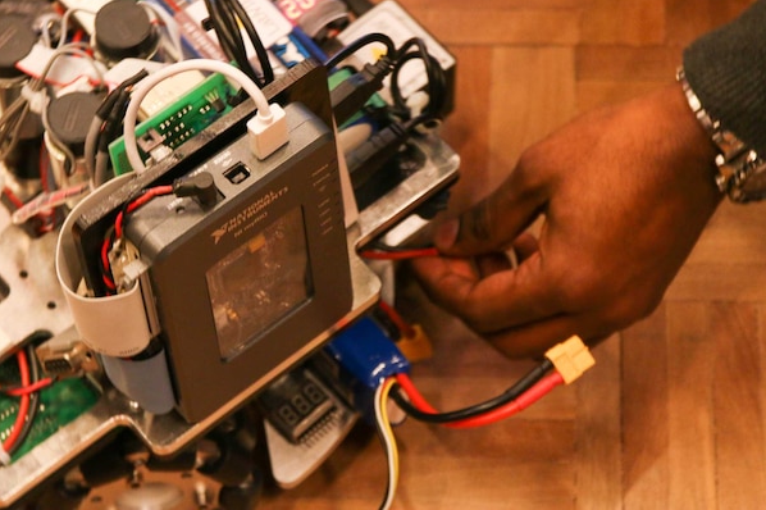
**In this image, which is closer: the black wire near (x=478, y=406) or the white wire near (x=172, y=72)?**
white wire

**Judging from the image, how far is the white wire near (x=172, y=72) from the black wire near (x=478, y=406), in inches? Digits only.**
12.8

